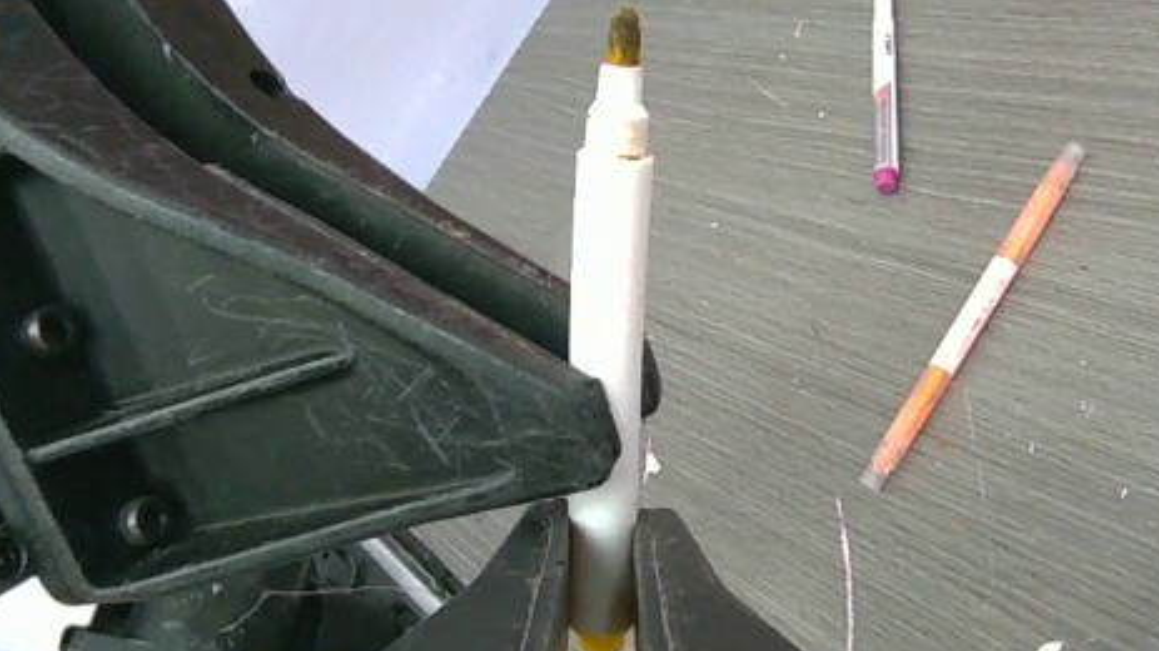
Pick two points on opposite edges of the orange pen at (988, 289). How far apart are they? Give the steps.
Real size ≈ 15.5 cm
Edges: (868, 488), (1078, 144)
Size in the image = √((1078 − 868)² + (488 − 144)²) = 403 px
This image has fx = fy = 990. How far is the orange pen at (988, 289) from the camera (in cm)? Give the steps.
Distance = focal length × real size ÷ size in the image = 990 × 15.5 ÷ 403 = 38.1 cm
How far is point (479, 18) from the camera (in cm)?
71.0
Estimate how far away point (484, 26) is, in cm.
71.4
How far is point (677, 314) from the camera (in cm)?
47.6
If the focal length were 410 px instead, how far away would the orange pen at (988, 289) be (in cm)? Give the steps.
Distance = focal length × real size ÷ size in the image = 410 × 15.5 ÷ 403 = 15.8 cm
